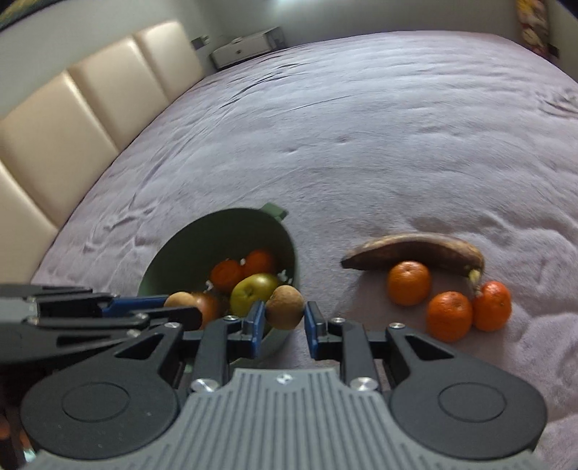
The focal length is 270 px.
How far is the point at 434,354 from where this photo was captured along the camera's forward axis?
0.068 m

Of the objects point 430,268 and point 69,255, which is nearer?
point 430,268

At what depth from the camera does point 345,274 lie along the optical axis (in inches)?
11.88

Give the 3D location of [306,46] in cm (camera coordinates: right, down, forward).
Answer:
(12.0, -106.9, 119.1)

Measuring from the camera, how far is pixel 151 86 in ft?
3.800

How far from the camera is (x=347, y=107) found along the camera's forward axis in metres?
0.560

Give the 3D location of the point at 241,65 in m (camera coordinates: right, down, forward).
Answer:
(-0.260, -1.078, 1.373)

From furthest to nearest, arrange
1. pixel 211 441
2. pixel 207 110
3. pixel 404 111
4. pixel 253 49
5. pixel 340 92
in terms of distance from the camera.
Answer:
pixel 253 49 > pixel 207 110 > pixel 340 92 > pixel 404 111 > pixel 211 441

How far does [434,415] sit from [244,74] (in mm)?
1435

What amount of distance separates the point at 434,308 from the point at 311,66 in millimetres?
1004

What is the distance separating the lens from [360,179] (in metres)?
0.389

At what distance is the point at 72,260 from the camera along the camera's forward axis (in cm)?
58.8

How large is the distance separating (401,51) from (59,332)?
44.59 inches

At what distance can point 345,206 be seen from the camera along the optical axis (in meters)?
0.366

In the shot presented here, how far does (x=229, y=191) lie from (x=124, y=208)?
36.0 centimetres

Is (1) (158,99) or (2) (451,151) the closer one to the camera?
(2) (451,151)

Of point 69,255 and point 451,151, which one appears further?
point 69,255

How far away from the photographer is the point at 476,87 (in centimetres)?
46.9

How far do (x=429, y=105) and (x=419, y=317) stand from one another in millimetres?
468

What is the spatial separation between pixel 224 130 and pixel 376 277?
0.614 meters

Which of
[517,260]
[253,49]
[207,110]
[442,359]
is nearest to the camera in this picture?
[442,359]

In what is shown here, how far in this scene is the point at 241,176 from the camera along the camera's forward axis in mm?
509

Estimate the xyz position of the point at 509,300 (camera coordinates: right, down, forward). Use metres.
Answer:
(0.206, 0.052, 0.181)
